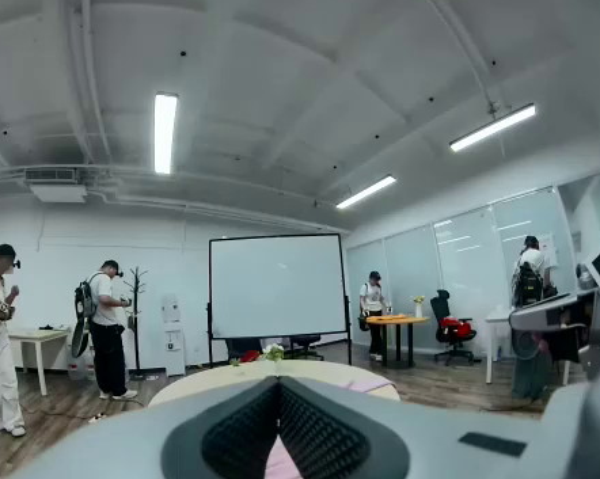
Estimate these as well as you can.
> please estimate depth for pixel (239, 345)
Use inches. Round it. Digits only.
74
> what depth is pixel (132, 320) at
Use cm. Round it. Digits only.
231
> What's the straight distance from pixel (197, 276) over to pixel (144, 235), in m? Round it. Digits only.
1.19
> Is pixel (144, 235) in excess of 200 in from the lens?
nope
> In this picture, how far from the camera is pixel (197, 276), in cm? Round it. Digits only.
323
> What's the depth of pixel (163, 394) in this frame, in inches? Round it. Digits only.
23
